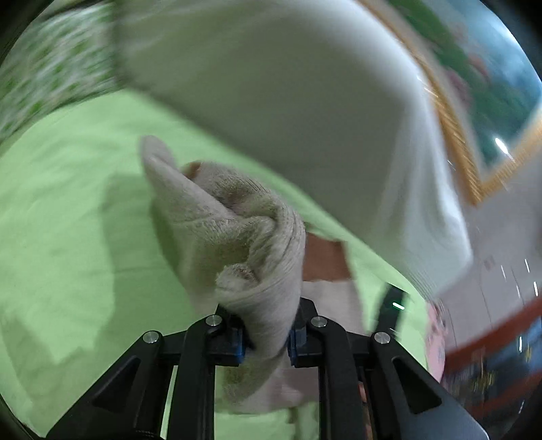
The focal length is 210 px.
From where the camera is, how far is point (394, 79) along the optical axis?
230mm

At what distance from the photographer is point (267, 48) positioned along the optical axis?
234 millimetres

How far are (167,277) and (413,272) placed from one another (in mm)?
698

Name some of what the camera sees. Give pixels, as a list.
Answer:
- fuzzy beige sweater (237,229)
- green bedsheet (67,202)

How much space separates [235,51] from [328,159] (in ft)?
0.801

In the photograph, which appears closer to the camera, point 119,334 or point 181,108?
point 119,334

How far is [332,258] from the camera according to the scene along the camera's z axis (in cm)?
39.8

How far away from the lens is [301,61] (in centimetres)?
24.4

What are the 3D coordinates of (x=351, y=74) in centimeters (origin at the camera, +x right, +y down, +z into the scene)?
(12.5, -22.7, 24.5)

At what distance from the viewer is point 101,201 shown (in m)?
0.207

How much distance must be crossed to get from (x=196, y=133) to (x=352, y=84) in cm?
27.6

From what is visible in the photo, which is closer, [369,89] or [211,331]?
[211,331]

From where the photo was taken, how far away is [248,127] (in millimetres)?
331

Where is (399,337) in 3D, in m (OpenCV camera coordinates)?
(0.340, 0.299, 0.414)

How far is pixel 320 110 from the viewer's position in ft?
0.971

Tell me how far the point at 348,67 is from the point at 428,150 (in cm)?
22.0

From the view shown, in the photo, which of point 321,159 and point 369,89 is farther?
point 321,159

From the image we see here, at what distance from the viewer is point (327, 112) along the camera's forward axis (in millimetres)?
296
